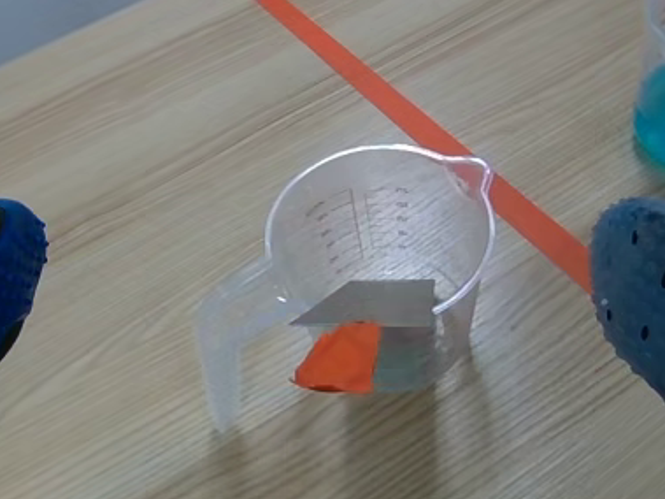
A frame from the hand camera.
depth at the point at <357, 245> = 35.1 cm.
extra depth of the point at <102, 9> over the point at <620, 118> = 97.4 cm.
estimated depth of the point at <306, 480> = 31.5 cm.
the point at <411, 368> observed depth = 30.7 cm.
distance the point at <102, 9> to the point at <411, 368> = 133.4 cm.
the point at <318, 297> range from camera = 35.6 cm.
